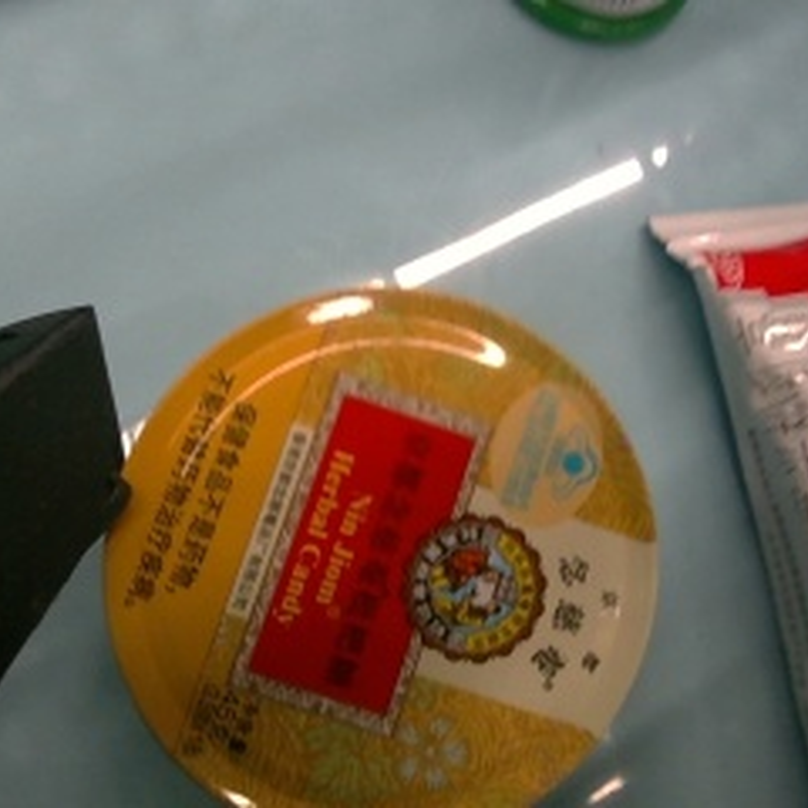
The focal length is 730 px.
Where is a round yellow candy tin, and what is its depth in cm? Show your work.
Position in the image: (382, 547)
Edges: (109, 547), (654, 547)
Size in the image = 654 - 109 = 545 px
True size ≈ 7.0 cm
Distance = focal length × true size / size in the image = 730 × 7.0 / 545 = 9.4 cm
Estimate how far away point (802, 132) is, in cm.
13.5
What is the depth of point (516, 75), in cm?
13.0
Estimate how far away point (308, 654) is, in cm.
9.0
